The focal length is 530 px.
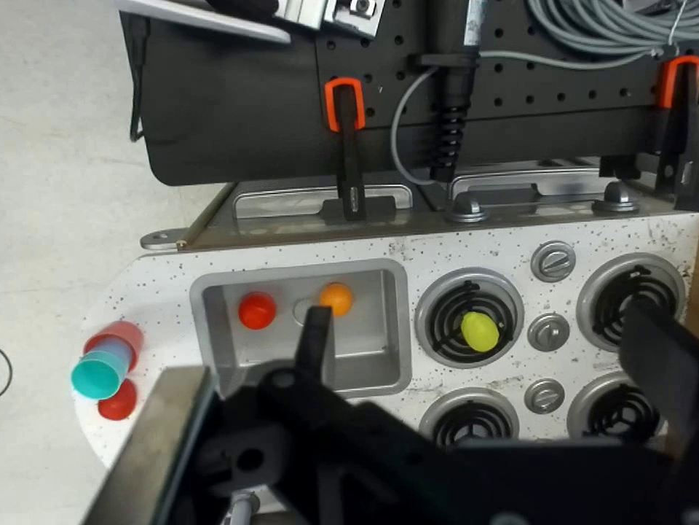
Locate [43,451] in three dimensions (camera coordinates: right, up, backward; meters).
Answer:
(-0.732, -0.455, -1.339)

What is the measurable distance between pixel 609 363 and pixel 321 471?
27.10 inches

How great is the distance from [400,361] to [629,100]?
398mm

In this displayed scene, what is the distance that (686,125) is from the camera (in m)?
0.394

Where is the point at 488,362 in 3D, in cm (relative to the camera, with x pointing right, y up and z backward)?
(18.0, -12.8, -67.7)

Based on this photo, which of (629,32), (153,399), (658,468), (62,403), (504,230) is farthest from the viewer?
(62,403)

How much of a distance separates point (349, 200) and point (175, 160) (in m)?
0.138

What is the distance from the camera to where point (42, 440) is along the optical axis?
1.328 metres

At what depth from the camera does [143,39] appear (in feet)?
1.214

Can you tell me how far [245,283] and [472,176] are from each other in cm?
35.5

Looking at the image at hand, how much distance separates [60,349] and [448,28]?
3.916 feet

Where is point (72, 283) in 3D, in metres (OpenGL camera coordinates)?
(-0.596, -0.045, -1.201)

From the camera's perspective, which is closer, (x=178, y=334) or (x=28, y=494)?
(x=178, y=334)

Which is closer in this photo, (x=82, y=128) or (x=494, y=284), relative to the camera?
(x=494, y=284)

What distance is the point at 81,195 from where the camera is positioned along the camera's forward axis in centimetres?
114.1

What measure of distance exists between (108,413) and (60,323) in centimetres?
68.9

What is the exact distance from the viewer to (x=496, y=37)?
0.385 metres

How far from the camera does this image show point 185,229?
2.272 ft

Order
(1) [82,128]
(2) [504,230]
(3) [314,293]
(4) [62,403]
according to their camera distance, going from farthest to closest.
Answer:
(4) [62,403] → (1) [82,128] → (3) [314,293] → (2) [504,230]

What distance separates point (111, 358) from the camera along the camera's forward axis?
0.566 m

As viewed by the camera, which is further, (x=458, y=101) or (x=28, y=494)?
(x=28, y=494)

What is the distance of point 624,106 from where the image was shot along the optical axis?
412 millimetres

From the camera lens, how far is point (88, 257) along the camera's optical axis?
46.65 inches
